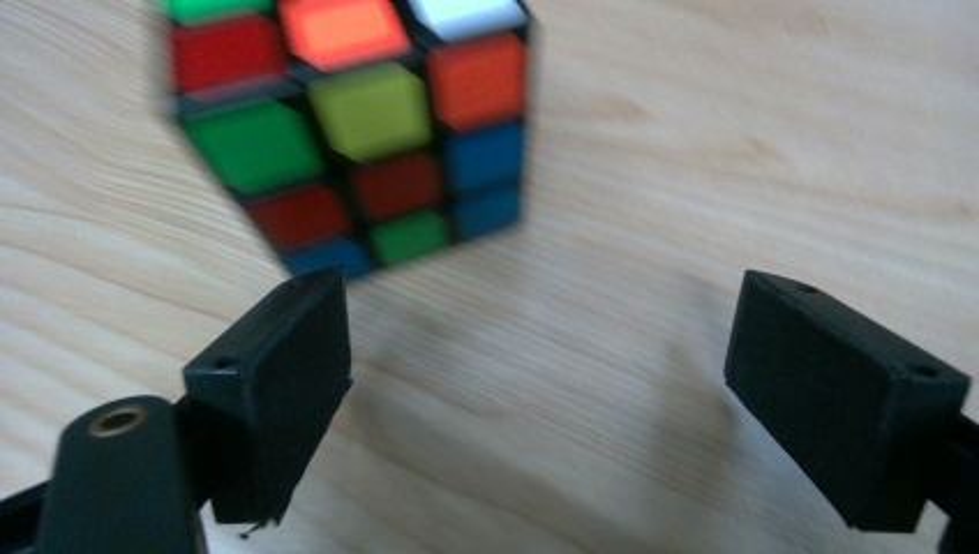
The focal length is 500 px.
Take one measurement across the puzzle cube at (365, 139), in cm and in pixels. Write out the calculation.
Actual size ≈ 5.6 cm
Opposite edges: (190, 139), (522, 139)
Apparent size = 522 - 190 = 332 px
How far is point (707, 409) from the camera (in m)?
0.103
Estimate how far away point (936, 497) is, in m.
0.061
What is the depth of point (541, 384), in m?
0.106
